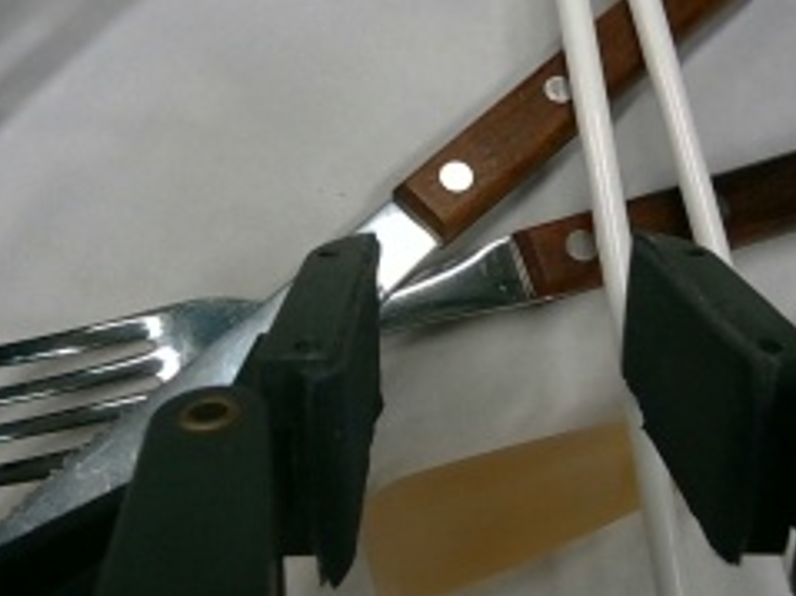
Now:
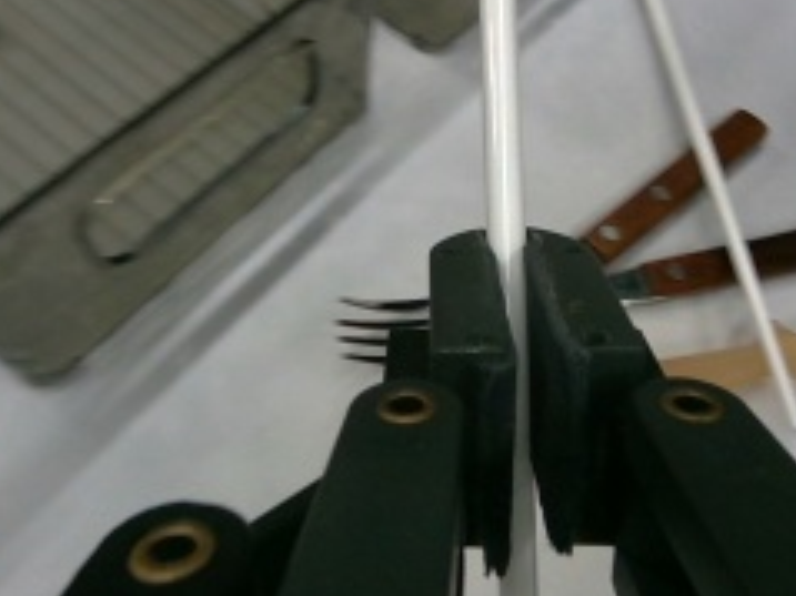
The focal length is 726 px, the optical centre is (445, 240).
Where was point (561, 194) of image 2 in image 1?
[385, 98]
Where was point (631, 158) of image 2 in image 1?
[517, 21]
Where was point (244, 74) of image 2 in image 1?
out of view
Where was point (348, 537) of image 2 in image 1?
on the gripper
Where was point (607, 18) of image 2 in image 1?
out of view
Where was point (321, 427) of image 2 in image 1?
out of view
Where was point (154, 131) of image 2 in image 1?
out of view
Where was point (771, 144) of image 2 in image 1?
out of view
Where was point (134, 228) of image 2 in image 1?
out of view
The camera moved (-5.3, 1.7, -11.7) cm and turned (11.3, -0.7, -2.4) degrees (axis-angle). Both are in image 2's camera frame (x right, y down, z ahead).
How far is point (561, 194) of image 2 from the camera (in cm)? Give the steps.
Match in image 1: (385, 98)
Lens distortion: small
Corrected for the turn = (385, 98) rotated by (-11.3, 0.7, 2.4) degrees = (398, 241)
Disparity in x = 398 − 561 = -163 px
Pixels from centre = 398 − 445 = -47 px
Depth = (focal length × move right − pixels from centre × move ahead) ÷ disparity = (726 × (-5.3) − (-47) × (-11.7)) ÷ (-163) = (-3847.8 − 549.9) ÷ (-163) = -4397.7 ÷ (-163) = 27.0 cm
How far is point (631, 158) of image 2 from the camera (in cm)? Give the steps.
Match in image 1: (517, 21)
Lens distortion: small
Corrected for the turn = (517, 21) rotated by (-11.3, 0.7, 2.4) degrees = (529, 173)
Disparity in x = 529 − 631 = -102 px
Pixels from centre = 529 − 445 = 84 px
Depth = (focal length × move right − pixels from centre × move ahead) ÷ disparity = (726 × (-5.3) − 84 × (-11.7)) ÷ (-102) = (-3847.8 − (-982.8)) ÷ (-102) = -2865 ÷ (-102) = 28.1 cm
